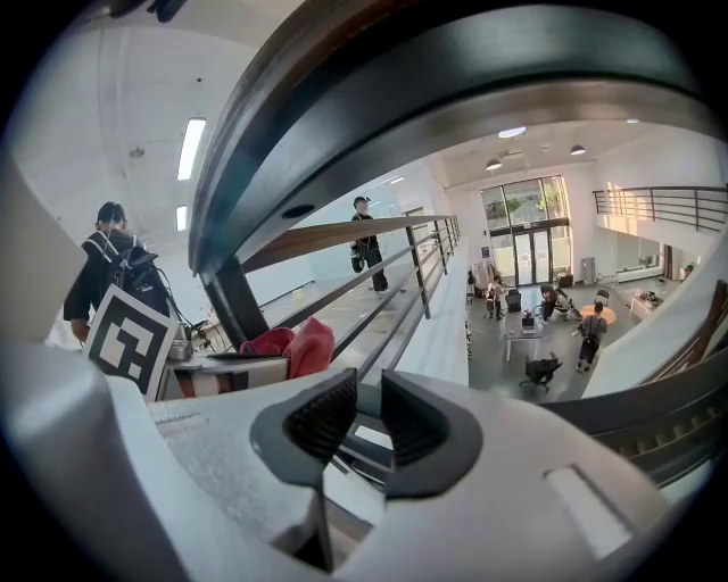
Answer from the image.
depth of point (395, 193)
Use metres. 4.02 m
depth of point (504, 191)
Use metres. 4.79 m
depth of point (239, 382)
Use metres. 0.12 m
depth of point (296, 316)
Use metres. 0.43 m
